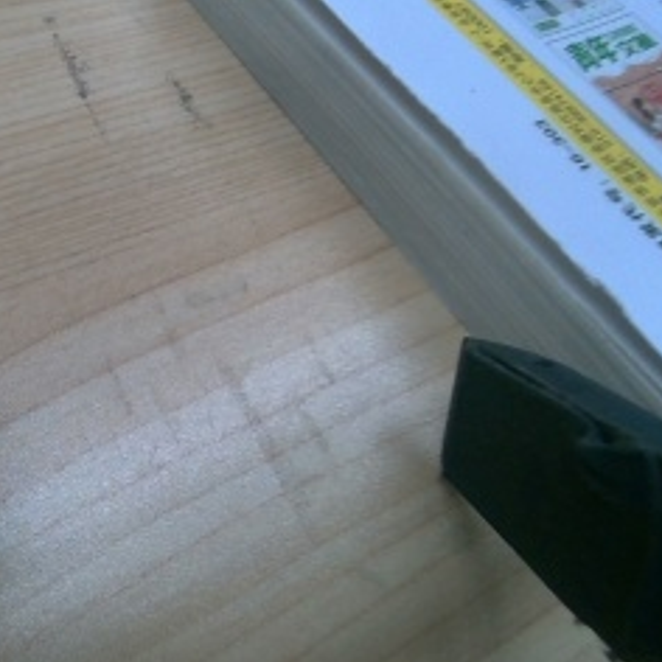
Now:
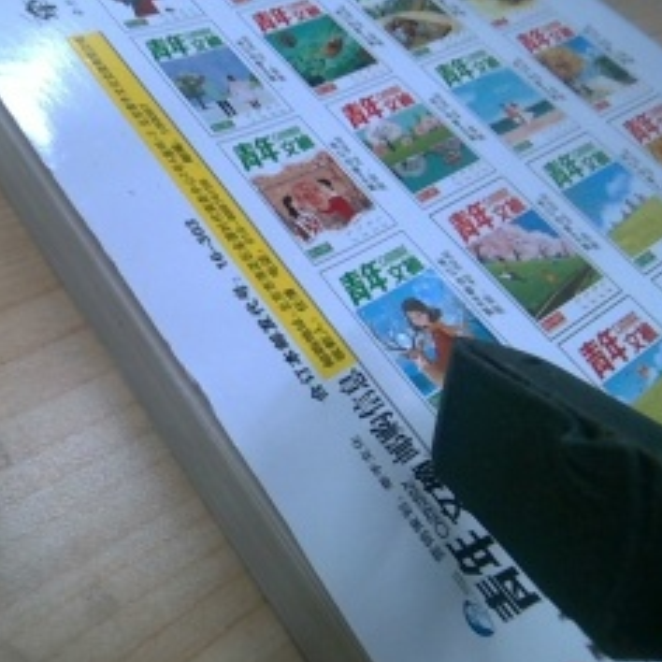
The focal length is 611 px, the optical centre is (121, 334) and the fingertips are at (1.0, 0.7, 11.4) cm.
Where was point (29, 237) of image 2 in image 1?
[317, 154]
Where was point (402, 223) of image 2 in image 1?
out of view
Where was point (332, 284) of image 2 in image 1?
out of view
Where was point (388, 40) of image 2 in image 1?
out of view
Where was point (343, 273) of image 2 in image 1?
out of view
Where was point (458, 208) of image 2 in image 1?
out of view
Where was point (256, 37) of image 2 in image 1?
out of view
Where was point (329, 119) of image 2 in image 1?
out of view
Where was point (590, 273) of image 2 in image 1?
out of view
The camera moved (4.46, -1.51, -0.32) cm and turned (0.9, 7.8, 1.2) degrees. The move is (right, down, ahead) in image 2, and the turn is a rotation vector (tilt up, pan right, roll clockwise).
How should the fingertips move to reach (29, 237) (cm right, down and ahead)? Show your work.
Match in image 1: (317, 154)
Lens distortion: small
Without the rotation = (317, 154) rotated by (-0.9, -7.8, -1.2) degrees = (224, 167)
Disparity in x = 224 - 29 = 195 px
Pixels from centre = 224 - 121 = 103 px
Depth = (focal length · move right - pixels from centre · move ahead) / disparity = (611 · 4.46 - 103 · (-0.32)) / 195 = (2725.06 - (-32.96)) / 195 = 2758.02 / 195 = 14.1 cm
Right of the camera = (x - centre x) · depth / focal length = (29 - 121) · 14.1 / 611 = -2.1 cm
Down from the camera = (y - centre y) · depth / focal length = (237 - 334) · 14.1 / 611 = -2.2 cm
Offset = (right, down, depth) - fingertips = (-2.1, -2.2, 14.1) - (1.0, 0.7, 11.4) = (-3.1, -2.9, 2.7) cm
Between the fingers? no
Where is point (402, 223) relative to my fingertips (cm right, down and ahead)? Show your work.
Match in image 1: out of view, so can't triangulate
Estimated depth ≈ 13.3 cm
Right of the camera = (x - centre x) · depth / focal length = (402 - 121) · 13.3 / 611 = 6.1 cm
Down from the camera = (y - centre y) · depth / focal length = (223 - 334) · 13.3 / 611 = -2.4 cm
Offset = (right, down, depth) - fingertips = (6.1, -2.4, 13.3) - (1.0, 0.7, 11.4) = (5.1, -3.1, 1.9) cm
Between the fingers? no
